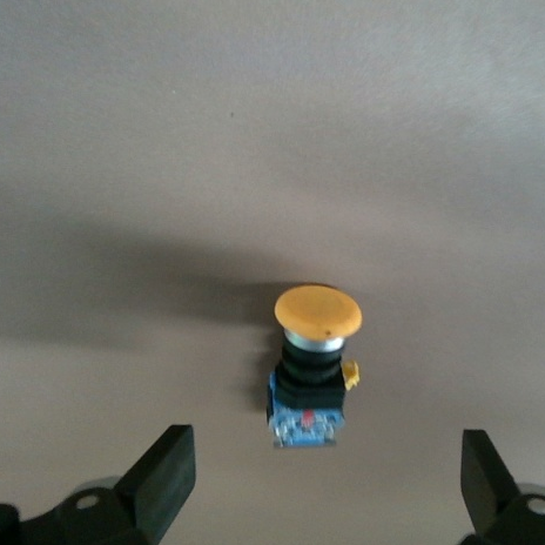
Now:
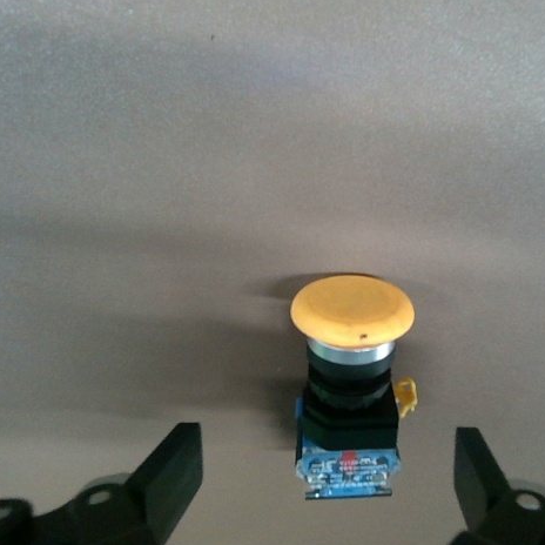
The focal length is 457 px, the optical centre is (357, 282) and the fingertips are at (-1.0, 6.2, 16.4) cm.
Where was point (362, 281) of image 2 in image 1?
[326, 291]
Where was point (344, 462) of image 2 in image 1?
[304, 420]
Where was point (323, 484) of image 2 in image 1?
[287, 437]
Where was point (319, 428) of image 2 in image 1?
[288, 395]
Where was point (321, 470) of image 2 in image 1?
[287, 426]
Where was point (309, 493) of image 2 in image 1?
[276, 443]
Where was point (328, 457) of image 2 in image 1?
[293, 417]
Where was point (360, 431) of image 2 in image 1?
[317, 398]
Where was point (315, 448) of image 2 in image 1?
[283, 409]
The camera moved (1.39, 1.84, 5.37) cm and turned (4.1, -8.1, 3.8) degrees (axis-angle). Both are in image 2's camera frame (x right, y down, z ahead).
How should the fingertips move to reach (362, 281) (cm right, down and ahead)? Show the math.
Match in image 1: (326, 291)
Lens distortion: small
With the camera's turn undone = (326, 291) rotated by (-4.1, 8.1, -3.8) degrees = (392, 324)
Disparity in y = 324 - 281 = 43 px
Pixels from centre = 324 - 282 = 42 px
Depth = (focal length * move down - pixels from centre * move ahead) / disparity = (457 * 1.84 - 42 * 5.37) / 43 = (840.88 - 225.54) / 43 = 615.34 / 43 = 14.3 cm
Right of the camera = (x - centre x) * depth / focal length = (362 - 357) * 14.3 / 457 = 0.2 cm
Down from the camera = (y - centre y) * depth / focal length = (281 - 282) * 14.3 / 457 = 0.0 cm
From the fingertips = (right, down, depth) - fingertips = (0.2, 0.0, 14.3) - (-1.0, 6.2, 16.4) = (1.2, -6.2, -2.1) cm
Would the fingertips close on that exact spot? no
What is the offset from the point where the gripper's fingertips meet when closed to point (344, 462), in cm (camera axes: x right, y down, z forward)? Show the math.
Match in image 1: (304, 420)
Lens distortion: small
With the camera's turn undone = (304, 420) rotated by (-4.1, 8.1, -3.8) degrees = (379, 457)
Disparity in x = 379 - 344 = 35 px
Pixels from centre = 379 - 357 = 22 px
Depth = (focal length * move right - pixels from centre * move ahead) / disparity = (457 * 1.39 - 22 * 5.37) / 35 = (635.23 - 118.14) / 35 = 517.09 / 35 = 14.8 cm
Right of the camera = (x - centre x) * depth / focal length = (344 - 357) * 14.8 / 457 = -0.4 cm
Down from the camera = (y - centre y) * depth / focal length = (462 - 282) * 14.8 / 457 = 5.8 cm
From the fingertips = (right, down, depth) - fingertips = (-0.4, 5.8, 14.8) - (-1.0, 6.2, 16.4) = (0.6, -0.4, -1.6) cm
Would the fingertips close on that exact spot? yes
